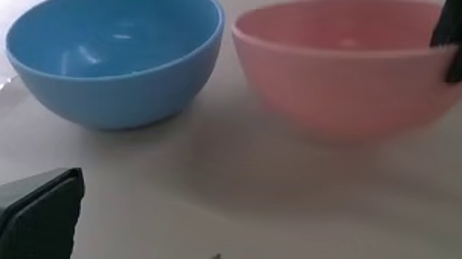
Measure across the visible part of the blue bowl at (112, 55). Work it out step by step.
Real size ≈ 12.2 cm
Endpoints: (8, 55), (217, 55)
Apparent size = 217 - 8 = 209 px
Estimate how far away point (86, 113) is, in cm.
33.3
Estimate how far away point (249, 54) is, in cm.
31.1
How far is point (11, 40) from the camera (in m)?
0.35
